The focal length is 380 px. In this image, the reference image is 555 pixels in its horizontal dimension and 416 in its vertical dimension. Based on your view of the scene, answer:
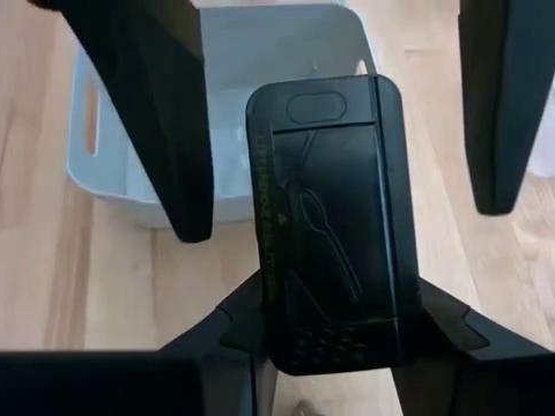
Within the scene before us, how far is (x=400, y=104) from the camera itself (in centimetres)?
7.3

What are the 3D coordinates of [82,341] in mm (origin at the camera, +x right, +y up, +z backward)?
(-129, -89, -253)

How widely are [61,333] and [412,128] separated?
313mm

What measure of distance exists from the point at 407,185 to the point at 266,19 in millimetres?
246

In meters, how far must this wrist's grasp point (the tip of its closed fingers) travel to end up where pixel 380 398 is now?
0.180

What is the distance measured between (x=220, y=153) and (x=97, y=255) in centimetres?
12.0

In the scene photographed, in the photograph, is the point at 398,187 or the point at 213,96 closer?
the point at 398,187

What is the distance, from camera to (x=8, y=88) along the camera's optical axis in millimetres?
328

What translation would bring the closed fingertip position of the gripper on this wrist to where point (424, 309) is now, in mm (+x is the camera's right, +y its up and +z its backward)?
(13, -1, 36)

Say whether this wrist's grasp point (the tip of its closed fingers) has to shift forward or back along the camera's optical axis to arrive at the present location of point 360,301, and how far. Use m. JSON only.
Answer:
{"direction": "back", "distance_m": 0.039}

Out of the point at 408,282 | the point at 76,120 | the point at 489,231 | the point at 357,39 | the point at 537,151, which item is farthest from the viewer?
the point at 537,151

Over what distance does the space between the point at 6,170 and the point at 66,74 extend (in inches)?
3.89

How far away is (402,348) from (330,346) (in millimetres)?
14

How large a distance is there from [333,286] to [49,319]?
25.7 centimetres

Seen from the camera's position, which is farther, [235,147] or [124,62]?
[235,147]

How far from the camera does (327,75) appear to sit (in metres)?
0.322

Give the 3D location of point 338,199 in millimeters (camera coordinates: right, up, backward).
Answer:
(12, 2, -71)

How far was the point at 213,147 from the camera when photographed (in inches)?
12.28

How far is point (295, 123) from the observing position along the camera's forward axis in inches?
2.87

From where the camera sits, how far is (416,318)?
0.071 m

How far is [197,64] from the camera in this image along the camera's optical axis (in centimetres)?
10.6

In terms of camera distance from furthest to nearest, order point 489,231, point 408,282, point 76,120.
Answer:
1. point 489,231
2. point 76,120
3. point 408,282

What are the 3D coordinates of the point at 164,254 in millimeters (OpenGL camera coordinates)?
(-82, -34, -277)

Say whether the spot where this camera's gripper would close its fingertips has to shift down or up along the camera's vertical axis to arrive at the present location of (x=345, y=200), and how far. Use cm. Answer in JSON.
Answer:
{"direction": "up", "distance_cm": 2.1}

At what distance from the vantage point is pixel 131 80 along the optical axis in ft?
0.261

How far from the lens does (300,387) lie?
0.245 metres

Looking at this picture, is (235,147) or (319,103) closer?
(319,103)
